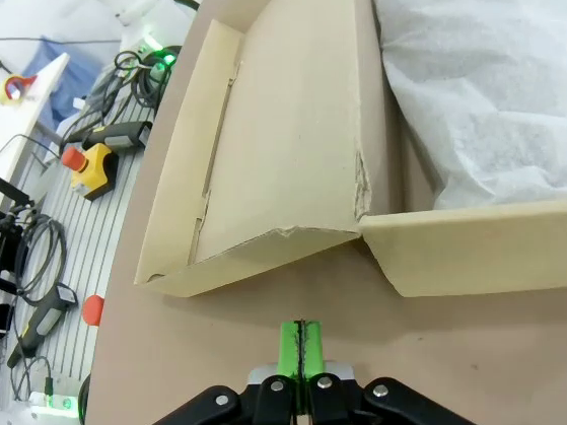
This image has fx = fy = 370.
Where along the depth axis is the point at (x=238, y=328), counting from the camera?
Options: 25.6 cm | 5.4 cm | 11.8 cm
Answer:
25.6 cm
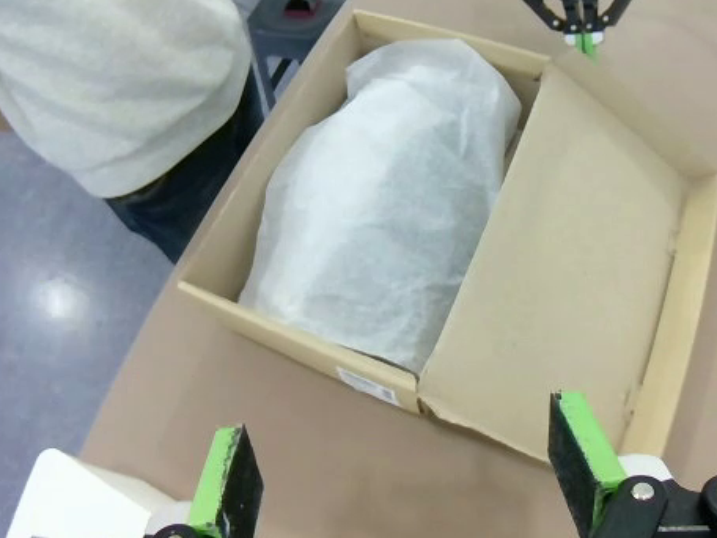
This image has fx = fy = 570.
Where along the depth axis is the point at (x=60, y=98), counting from the camera?
Options: 97.1 cm | 51.2 cm
Answer:
51.2 cm
